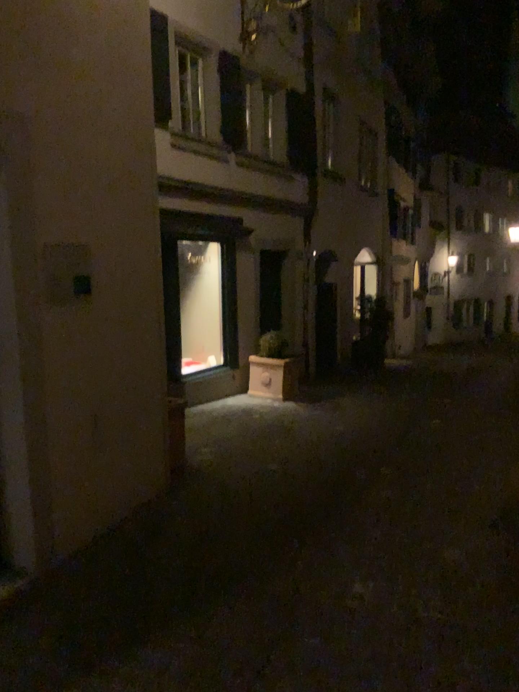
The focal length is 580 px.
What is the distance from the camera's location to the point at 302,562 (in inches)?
131

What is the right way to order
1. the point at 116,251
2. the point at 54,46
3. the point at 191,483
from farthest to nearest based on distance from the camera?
the point at 191,483
the point at 116,251
the point at 54,46

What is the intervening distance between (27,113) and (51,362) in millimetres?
1232

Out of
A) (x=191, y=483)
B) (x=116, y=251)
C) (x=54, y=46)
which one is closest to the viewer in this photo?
(x=54, y=46)

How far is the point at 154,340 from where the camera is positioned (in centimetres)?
404

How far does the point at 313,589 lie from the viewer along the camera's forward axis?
9.96ft

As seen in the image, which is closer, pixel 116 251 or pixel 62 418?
pixel 62 418

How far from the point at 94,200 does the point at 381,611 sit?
8.81ft

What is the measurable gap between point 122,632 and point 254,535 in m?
1.22

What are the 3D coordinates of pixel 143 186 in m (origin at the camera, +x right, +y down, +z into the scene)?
(-0.77, -1.02, 3.89)

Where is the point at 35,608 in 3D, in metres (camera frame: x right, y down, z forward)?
(-1.07, 1.30, 2.78)

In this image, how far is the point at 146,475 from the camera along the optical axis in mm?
4039

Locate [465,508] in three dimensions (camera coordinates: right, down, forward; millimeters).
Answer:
(1466, 1205, 4105)

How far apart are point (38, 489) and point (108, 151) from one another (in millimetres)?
1986

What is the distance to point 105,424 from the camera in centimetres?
353

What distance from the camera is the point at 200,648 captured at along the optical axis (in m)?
2.52

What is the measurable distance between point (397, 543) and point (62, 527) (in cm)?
198

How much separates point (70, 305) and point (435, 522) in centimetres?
272

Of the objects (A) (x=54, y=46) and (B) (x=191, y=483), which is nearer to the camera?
(A) (x=54, y=46)

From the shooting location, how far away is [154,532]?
143 inches

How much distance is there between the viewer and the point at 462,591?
117 inches

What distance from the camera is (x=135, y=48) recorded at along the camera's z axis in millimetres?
3758
